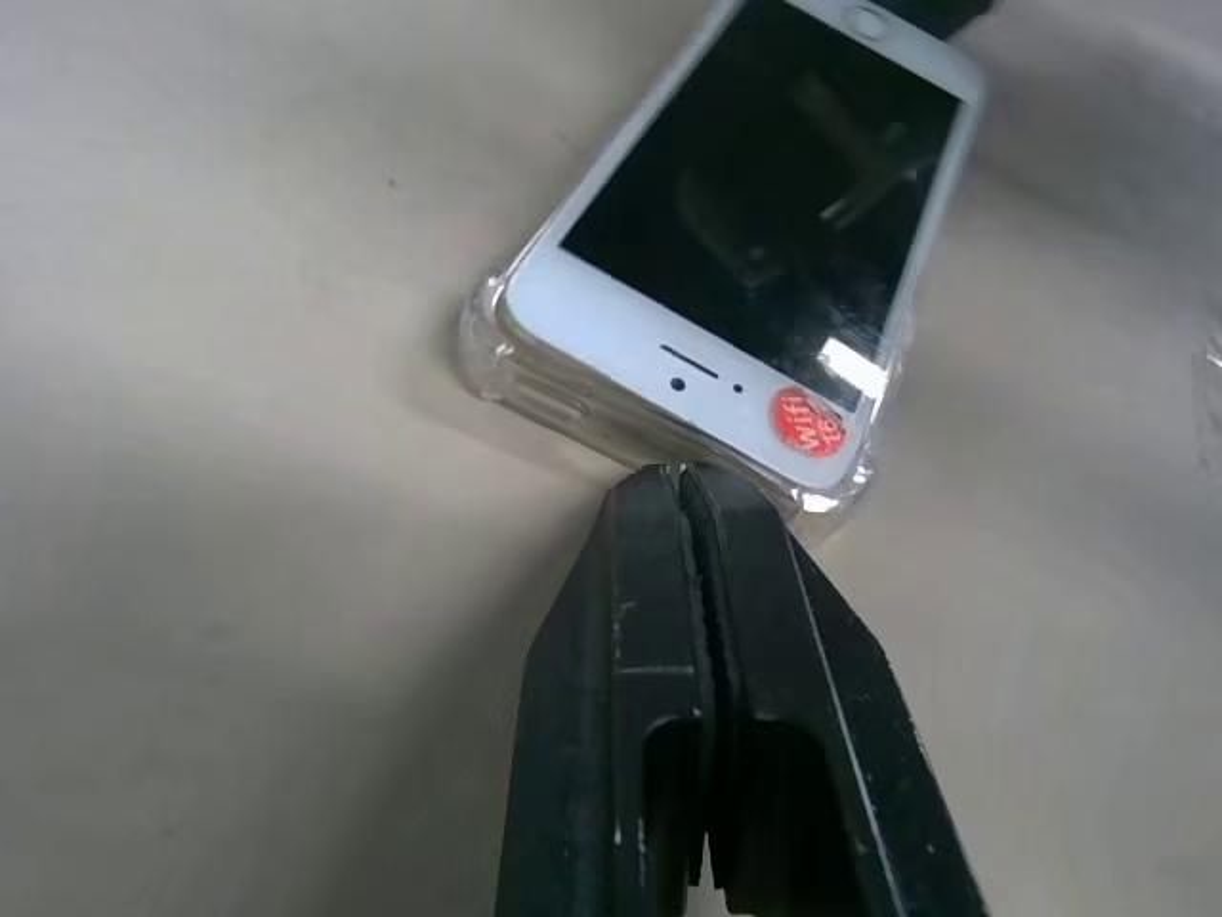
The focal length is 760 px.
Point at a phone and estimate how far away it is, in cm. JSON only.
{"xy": [728, 266], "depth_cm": 11.6}
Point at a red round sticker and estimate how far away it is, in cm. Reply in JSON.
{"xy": [808, 425], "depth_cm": 10.6}
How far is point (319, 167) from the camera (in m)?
0.116
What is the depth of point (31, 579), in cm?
7.7
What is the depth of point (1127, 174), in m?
0.186
